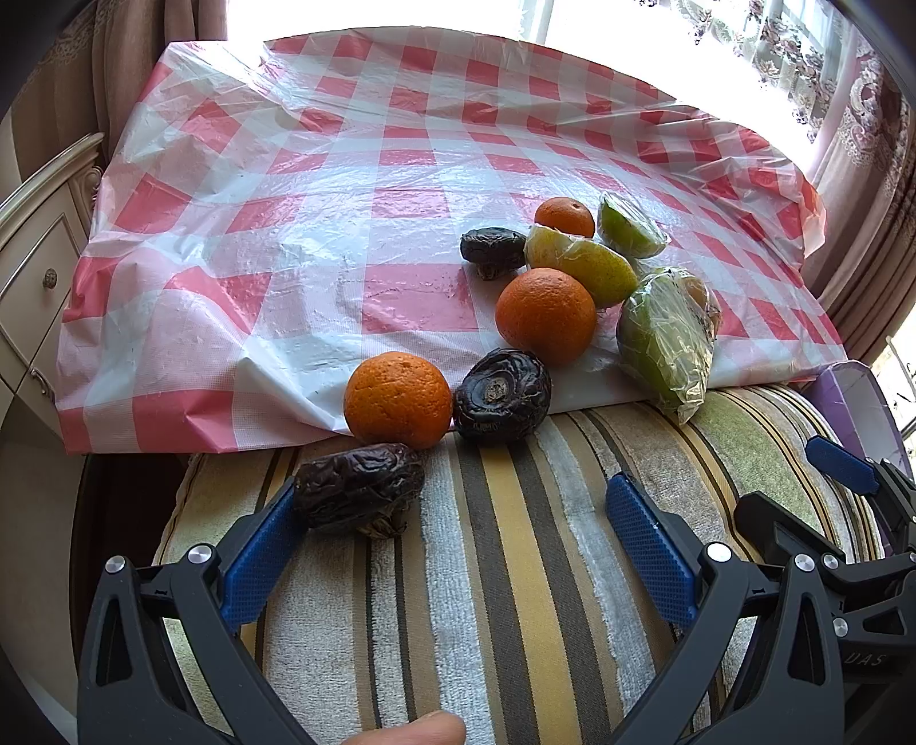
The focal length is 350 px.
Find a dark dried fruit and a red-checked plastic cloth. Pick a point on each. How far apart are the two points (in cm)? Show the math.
Dark dried fruit: at (504, 396), depth: about 12.6 cm
Red-checked plastic cloth: at (291, 192), depth: about 24.0 cm
Gap in the image plane: about 22.5 cm
Depth gap = 24.0 - 12.6 = 11.4 cm
Straight-line distance = sqrt(gap in the image plane^2 + depth gap^2) = sqrt(22.5^2 + 11.4^2) = 25.2 cm
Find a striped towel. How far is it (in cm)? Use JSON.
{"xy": [510, 611], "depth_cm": 7.8}
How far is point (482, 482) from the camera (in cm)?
11.2
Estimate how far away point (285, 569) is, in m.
0.087
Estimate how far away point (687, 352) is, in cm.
13.7
